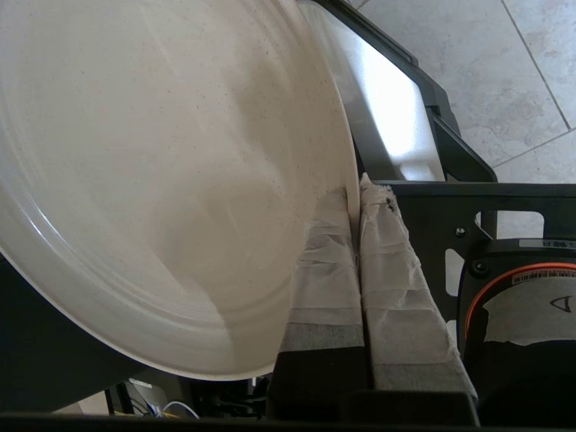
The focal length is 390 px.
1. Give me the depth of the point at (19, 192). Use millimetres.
About 201 millimeters
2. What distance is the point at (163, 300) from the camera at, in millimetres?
About 207 millimeters
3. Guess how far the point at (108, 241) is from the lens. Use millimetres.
About 211 millimeters
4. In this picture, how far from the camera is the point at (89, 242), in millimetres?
About 211 millimeters
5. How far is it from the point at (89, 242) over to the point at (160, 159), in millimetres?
About 61 millimeters
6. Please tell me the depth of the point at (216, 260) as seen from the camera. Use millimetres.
About 200 millimeters
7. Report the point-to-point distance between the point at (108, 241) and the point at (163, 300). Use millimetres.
About 43 millimeters
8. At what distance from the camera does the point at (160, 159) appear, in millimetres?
About 194 millimeters
